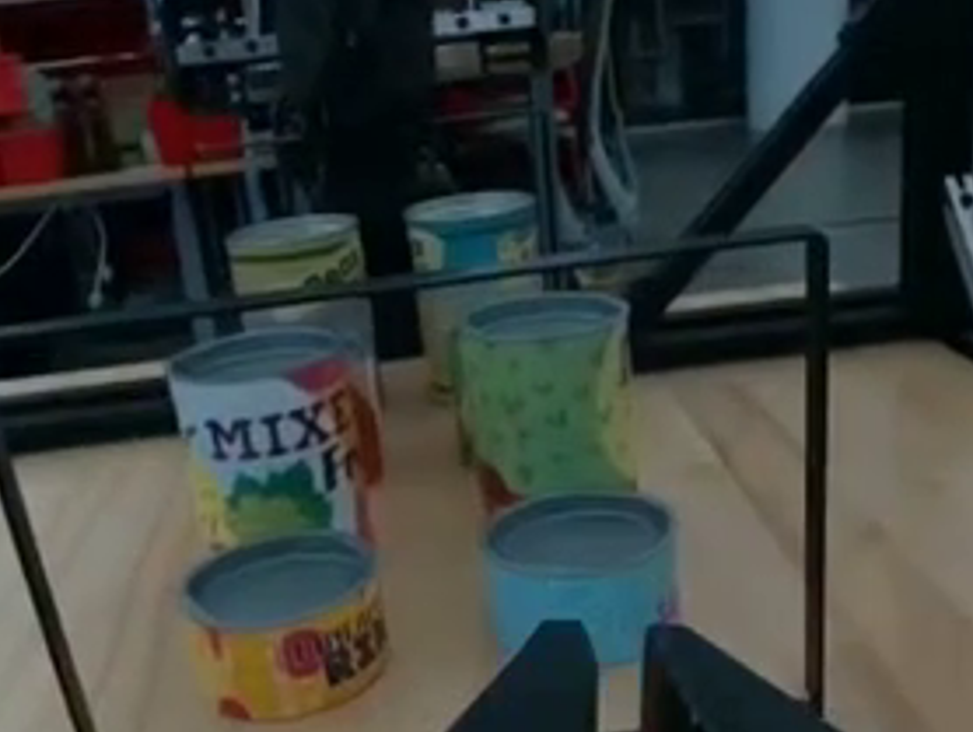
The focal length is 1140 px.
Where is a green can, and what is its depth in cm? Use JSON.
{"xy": [544, 373], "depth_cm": 40.4}
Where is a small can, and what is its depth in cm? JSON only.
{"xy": [271, 387], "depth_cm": 39.3}
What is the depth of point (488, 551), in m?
0.370
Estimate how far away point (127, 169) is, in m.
3.015
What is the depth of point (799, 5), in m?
5.001
